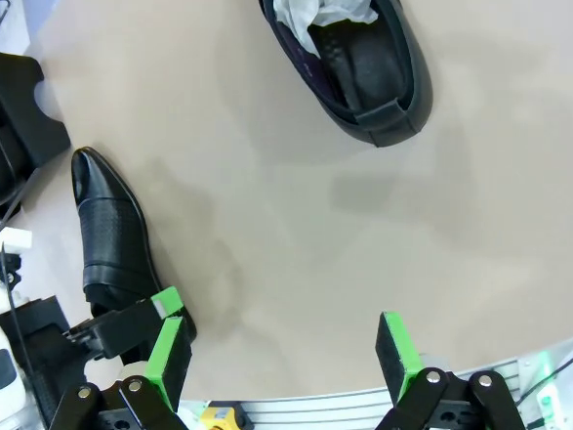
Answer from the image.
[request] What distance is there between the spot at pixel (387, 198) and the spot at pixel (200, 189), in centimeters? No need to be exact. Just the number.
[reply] 18
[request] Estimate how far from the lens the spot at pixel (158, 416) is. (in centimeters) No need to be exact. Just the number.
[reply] 8
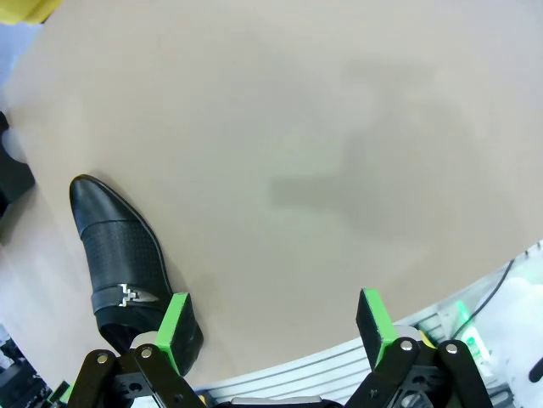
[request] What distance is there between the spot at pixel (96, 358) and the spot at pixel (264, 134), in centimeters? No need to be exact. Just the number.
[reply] 25
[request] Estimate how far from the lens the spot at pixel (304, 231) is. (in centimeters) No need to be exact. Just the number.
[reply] 32
